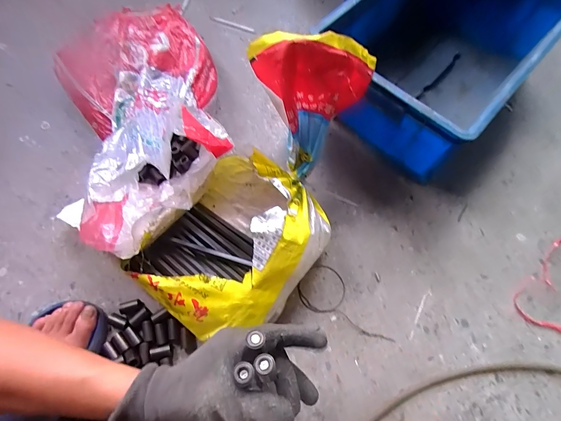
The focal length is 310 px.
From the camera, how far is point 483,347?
471mm

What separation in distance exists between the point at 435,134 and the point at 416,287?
0.786ft

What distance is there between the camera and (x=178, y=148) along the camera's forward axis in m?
0.57

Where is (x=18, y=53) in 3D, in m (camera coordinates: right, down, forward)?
(-0.586, -0.349, 0.679)

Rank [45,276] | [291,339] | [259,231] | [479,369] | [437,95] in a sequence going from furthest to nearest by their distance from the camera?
[437,95], [45,276], [479,369], [259,231], [291,339]

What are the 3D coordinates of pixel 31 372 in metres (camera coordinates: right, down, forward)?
(-0.216, 0.141, 0.261)

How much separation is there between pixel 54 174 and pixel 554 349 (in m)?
0.88

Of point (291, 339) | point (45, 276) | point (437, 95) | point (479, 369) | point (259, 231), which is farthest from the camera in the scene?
point (437, 95)

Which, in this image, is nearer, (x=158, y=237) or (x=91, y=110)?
(x=158, y=237)

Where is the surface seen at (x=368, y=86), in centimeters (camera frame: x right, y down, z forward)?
(12.7, -17.9, 45.6)

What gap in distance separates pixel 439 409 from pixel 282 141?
49.2cm

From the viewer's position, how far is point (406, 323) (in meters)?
0.48

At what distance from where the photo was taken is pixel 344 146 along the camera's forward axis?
0.61 m

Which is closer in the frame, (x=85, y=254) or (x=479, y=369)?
(x=479, y=369)

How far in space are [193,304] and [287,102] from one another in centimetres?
29.4

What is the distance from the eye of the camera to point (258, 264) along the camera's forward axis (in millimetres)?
411

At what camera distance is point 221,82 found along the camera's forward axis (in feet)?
2.16

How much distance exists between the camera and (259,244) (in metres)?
0.41

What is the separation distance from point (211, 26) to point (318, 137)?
49.8 centimetres

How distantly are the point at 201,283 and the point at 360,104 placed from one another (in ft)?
1.14

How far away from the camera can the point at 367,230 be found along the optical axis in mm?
540

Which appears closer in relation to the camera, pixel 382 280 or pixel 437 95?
pixel 382 280

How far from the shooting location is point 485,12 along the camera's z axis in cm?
64.8
